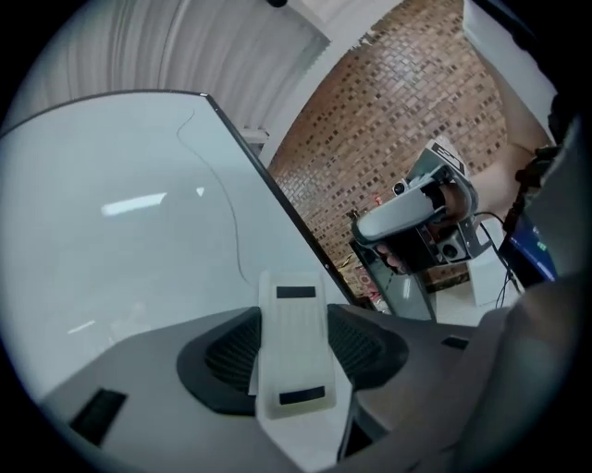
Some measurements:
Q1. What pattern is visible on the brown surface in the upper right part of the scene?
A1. It has a mosaic-like pattern of small rectangles in varying shades of brown and tan.

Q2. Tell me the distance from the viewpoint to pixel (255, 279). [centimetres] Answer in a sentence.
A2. The z-distance from the camera to pixel (255, 279) is 15.5cm.

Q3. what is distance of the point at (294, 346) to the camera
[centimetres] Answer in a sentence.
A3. The point at (294, 346) is at a depth of 8.5cm.

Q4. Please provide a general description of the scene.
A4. The view, seen through a wide-angle lens with dark corners, shows a gripper in the foreground next to a large, glossy white surface with a dark edge. On the right, a person's hand holds a device fitted with cameras and cables. Pale draped fabric and a brown patterned surface are visible in the background.

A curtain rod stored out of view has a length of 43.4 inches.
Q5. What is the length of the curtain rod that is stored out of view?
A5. The curtain rod is 43.4 inches long.

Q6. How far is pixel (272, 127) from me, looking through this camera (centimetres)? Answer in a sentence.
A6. The scene depth at pixel (272, 127) is 180.3cm.

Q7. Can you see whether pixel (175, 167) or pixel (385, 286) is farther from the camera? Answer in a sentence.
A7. Of pixel (175, 167) and pixel (385, 286), the one sitting further away is pixel (385, 286).

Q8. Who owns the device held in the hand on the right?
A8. The owner of the device cannot be determined from the photo.

